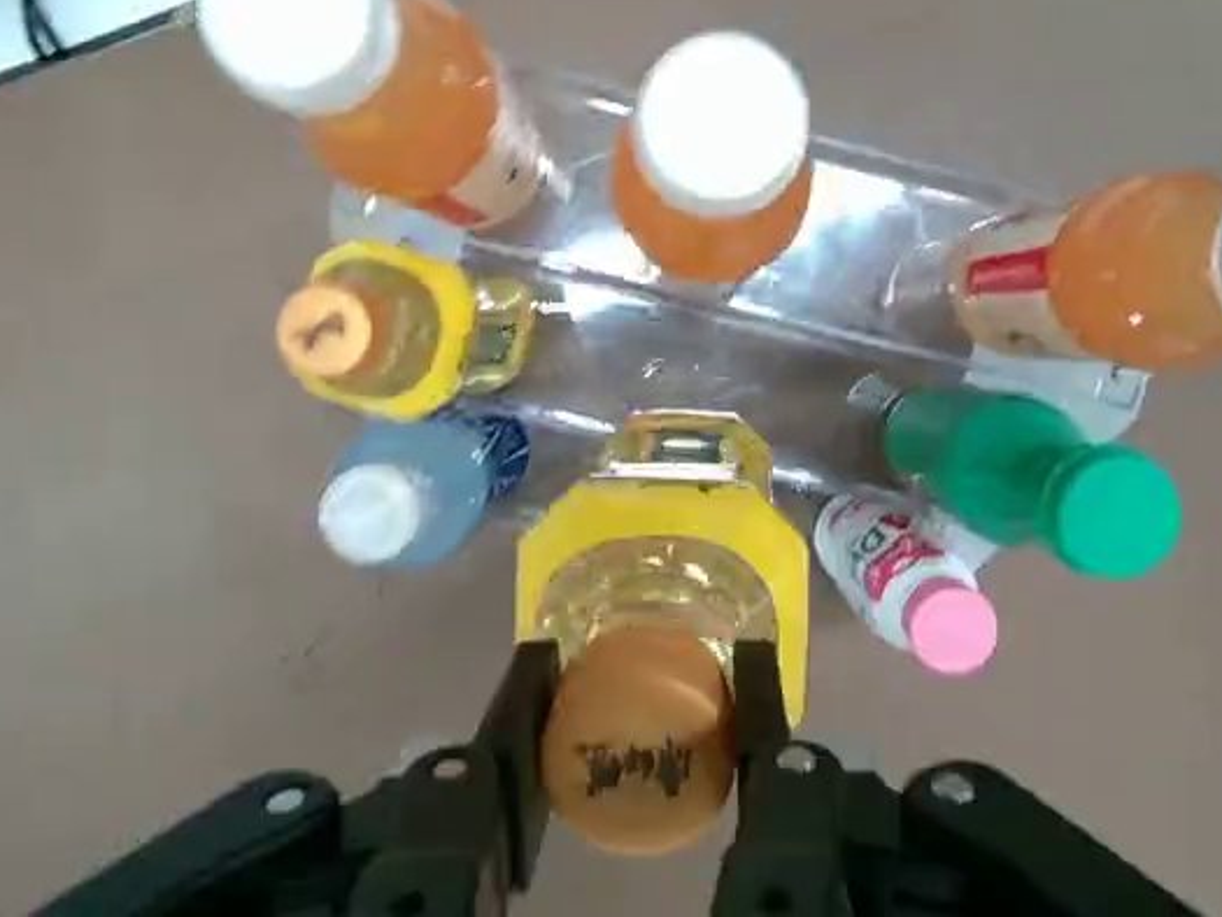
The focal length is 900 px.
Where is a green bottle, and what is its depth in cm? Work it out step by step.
Position in the image: (1006, 461)
Opposite edges: (995, 542), (1063, 415)
Apparent size = sqrt((1063 - 995)**2 + (542 - 415)**2) = 144 px
Physical size ~ 5.9 cm
Distance from the camera = focal length * physical size / apparent size = 900 * 5.9 / 144 = 36.9 cm
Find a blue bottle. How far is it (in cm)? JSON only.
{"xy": [410, 487], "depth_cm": 36.8}
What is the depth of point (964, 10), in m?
0.577
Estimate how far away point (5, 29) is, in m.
0.565
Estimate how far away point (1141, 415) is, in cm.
59.8
